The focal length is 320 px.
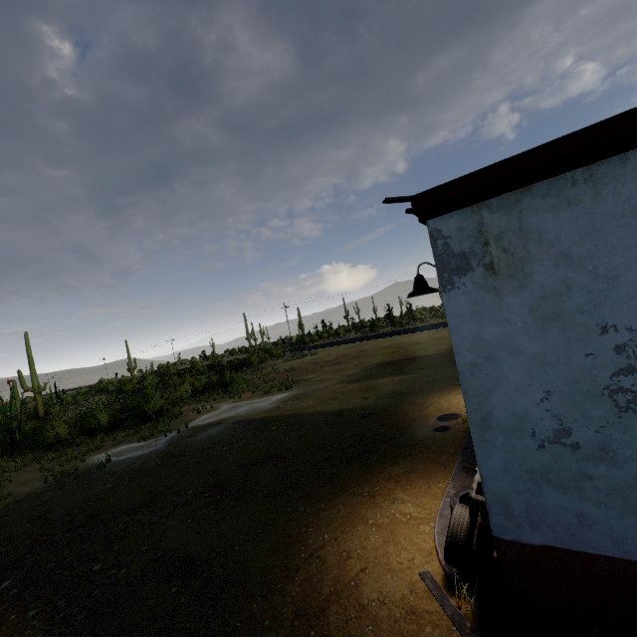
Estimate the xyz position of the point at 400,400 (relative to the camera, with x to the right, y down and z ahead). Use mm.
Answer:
(3114, 3114, 12078)

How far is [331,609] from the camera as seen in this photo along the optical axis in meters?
3.72

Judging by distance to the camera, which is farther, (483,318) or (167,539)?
(167,539)

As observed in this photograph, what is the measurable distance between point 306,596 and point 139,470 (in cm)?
939

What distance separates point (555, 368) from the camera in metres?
2.72

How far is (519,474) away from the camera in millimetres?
2949

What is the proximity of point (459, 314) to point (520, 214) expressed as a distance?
0.99 meters

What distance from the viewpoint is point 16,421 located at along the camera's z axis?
2992 cm

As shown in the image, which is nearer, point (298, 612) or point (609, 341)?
point (609, 341)

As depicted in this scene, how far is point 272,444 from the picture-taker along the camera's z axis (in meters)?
10.6

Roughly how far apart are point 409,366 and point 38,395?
129ft

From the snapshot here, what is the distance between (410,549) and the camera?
434 centimetres

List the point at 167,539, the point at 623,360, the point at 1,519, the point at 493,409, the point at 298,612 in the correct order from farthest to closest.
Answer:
the point at 1,519, the point at 167,539, the point at 298,612, the point at 493,409, the point at 623,360

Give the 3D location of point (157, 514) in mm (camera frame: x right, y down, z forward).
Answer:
(-3718, 4524, 7367)

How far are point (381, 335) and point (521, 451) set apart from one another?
38162 mm

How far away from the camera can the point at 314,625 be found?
3574 mm

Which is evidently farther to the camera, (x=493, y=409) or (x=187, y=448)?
(x=187, y=448)

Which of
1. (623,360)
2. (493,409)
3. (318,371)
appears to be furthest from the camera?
(318,371)

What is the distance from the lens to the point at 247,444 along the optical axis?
1112cm

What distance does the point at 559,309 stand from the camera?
2660mm

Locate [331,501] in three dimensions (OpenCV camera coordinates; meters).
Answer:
(0.26, 3.50, 6.11)

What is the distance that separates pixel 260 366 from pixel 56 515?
1117 inches

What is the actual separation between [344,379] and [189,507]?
12.5 metres
